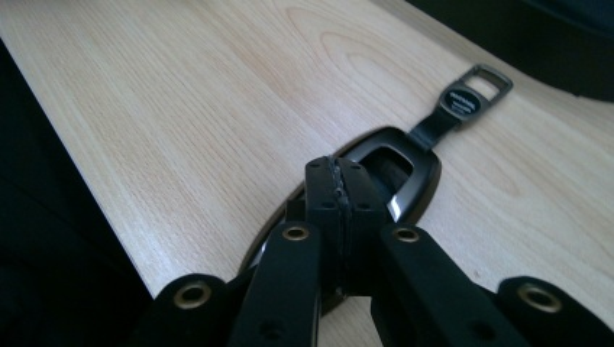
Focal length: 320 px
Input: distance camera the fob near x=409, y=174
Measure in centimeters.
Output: about 11.0 cm
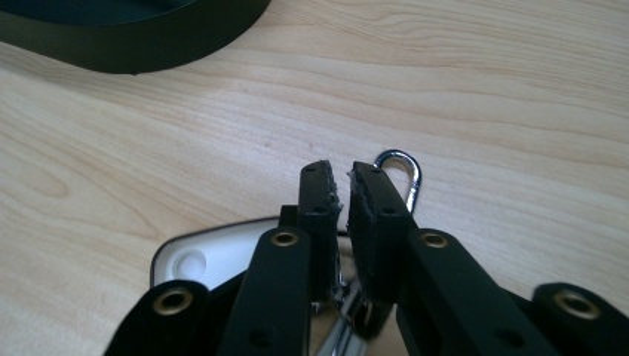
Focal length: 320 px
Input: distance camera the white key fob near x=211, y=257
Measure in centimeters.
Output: about 11.9 cm
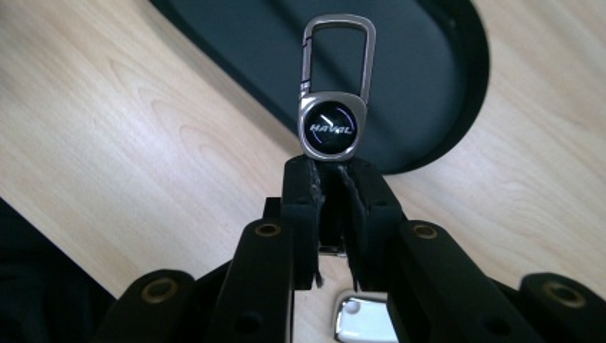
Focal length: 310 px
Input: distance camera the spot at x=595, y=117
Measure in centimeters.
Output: about 25.0 cm
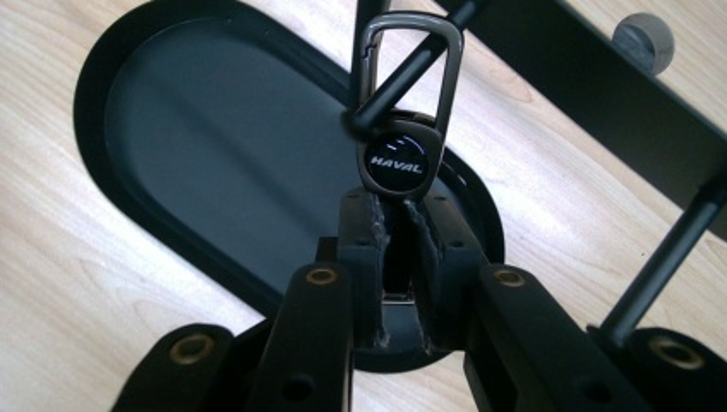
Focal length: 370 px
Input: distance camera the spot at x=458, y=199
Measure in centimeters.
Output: about 26.5 cm
